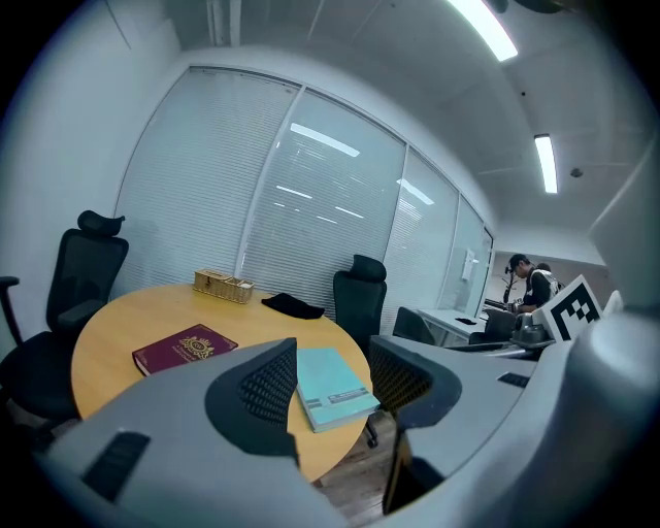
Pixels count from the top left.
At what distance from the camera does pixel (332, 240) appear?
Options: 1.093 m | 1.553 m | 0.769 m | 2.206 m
1.093 m
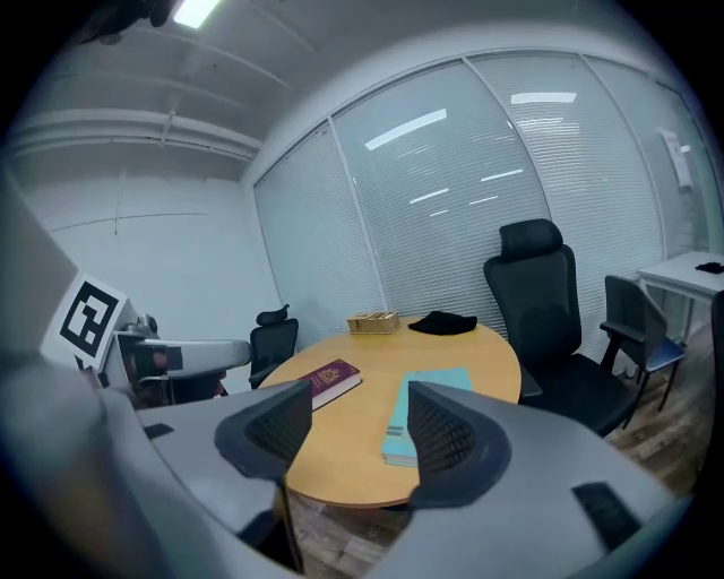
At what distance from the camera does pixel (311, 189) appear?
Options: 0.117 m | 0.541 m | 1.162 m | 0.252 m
1.162 m
